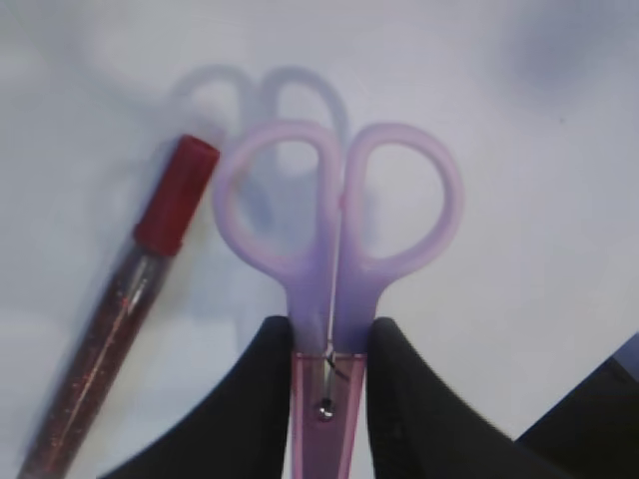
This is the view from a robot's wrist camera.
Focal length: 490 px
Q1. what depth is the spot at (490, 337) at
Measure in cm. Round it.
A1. I'd estimate 18 centimeters.

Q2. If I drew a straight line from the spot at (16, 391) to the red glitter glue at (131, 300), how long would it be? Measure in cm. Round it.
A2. That's roughly 5 centimeters.

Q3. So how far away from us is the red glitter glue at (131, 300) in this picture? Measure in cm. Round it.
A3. Close to 14 centimeters.

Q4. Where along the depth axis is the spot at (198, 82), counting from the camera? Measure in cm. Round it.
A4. Around 13 centimeters.

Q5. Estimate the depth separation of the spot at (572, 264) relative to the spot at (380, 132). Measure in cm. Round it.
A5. Estimated 3 centimeters.

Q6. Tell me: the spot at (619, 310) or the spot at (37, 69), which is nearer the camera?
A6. The closer one is the spot at (37, 69).

